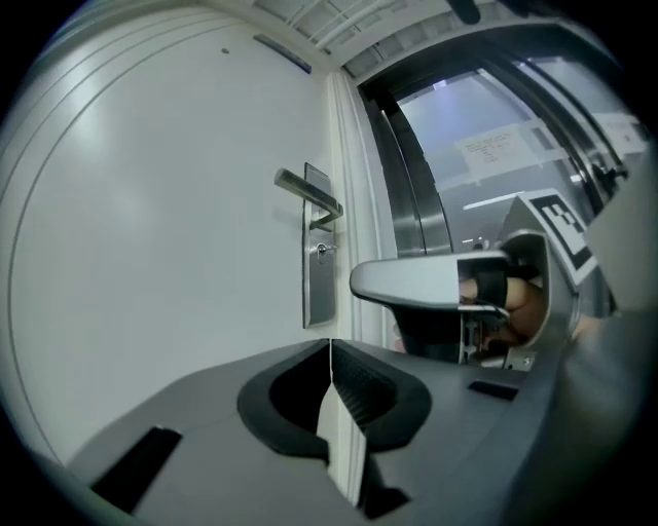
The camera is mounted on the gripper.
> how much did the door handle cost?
Can't tell its price from a photo.
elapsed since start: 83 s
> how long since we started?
83 s
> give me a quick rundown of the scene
A wide fisheye view from a gripper facing a white door with a metal lever handle and a lock below it. To the right there's dark-framed glass with paper stuck on it, plus a grey device with a black and white marker and part of a hand visible. The gripper's dark jaws sit at the bottom.
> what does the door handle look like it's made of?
Metal, probably brushed steel
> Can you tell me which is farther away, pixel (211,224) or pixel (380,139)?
pixel (380,139)
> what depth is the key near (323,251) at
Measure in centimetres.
28.2 cm
